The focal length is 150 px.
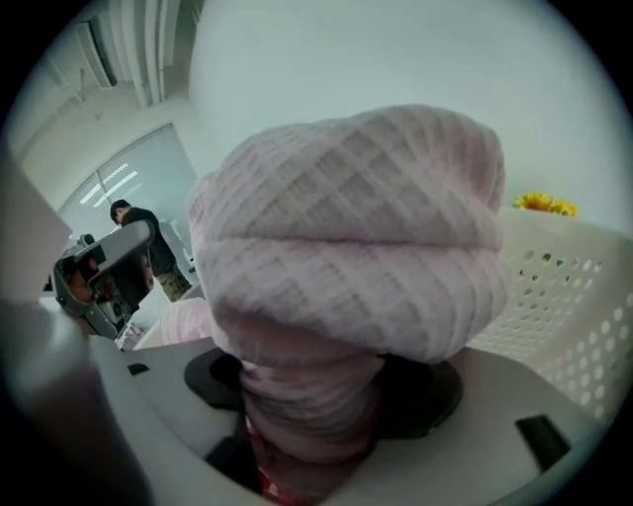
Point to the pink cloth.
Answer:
[345,257]

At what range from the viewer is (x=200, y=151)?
128.5 cm

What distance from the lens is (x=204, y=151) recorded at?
4.273ft

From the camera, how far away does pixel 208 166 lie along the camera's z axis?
139.1 centimetres

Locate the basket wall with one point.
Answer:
(565, 295)

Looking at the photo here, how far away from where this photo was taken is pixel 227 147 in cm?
97.3

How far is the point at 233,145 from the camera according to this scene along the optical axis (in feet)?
2.93

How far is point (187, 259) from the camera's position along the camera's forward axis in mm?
1553

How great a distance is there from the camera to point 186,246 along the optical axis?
5.000ft
